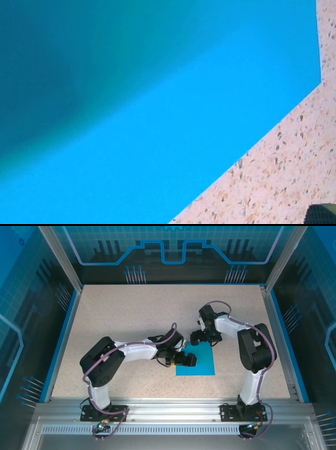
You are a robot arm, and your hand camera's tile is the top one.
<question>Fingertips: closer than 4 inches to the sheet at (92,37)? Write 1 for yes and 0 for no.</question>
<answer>1</answer>
